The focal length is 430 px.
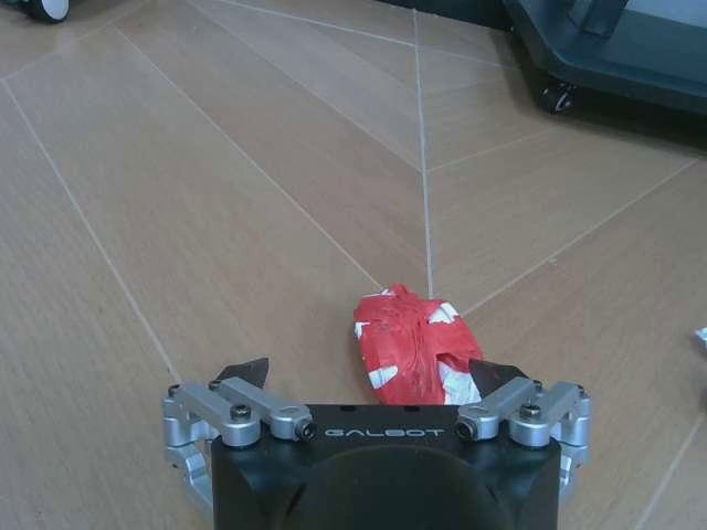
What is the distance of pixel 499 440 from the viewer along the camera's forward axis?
0.126m

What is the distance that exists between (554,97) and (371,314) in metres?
0.472

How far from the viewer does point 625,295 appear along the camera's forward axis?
1.071 ft

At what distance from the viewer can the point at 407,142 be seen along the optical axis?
0.436 m

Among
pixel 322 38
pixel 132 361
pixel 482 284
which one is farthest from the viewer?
pixel 322 38

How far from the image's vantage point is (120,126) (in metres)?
0.365

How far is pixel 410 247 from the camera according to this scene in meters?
0.321

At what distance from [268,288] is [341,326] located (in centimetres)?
5.1

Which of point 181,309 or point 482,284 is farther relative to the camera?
point 482,284

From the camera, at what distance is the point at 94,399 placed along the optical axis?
20.2 cm

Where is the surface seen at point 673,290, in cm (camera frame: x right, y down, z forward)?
(25.8, 1.8, 34.1)

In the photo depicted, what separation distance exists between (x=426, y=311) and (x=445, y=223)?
5.34 inches

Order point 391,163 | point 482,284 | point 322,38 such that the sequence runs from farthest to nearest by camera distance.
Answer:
point 322,38 > point 391,163 > point 482,284

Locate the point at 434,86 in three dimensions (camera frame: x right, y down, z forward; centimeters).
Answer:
(11.2, -23.6, 55.8)

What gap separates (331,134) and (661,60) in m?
0.467

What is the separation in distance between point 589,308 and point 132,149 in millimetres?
369

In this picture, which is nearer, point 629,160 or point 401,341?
point 401,341

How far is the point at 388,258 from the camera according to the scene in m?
0.308

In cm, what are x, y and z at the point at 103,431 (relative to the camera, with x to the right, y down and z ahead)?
(-11.0, 7.3, 19.3)

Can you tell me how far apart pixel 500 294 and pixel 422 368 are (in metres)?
0.120

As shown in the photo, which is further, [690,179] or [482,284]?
[690,179]

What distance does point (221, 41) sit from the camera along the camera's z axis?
0.540 metres

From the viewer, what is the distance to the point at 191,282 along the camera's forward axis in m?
0.262
